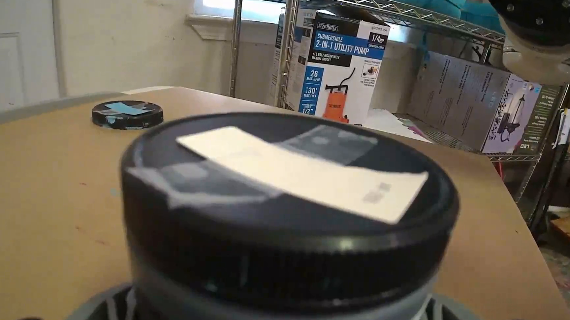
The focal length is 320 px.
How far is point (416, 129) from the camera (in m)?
1.024
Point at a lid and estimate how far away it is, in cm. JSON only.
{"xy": [242, 241], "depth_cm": 4.6}
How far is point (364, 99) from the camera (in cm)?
79.9
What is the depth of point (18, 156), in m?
0.219
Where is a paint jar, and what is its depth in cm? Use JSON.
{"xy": [280, 305], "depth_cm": 4.9}
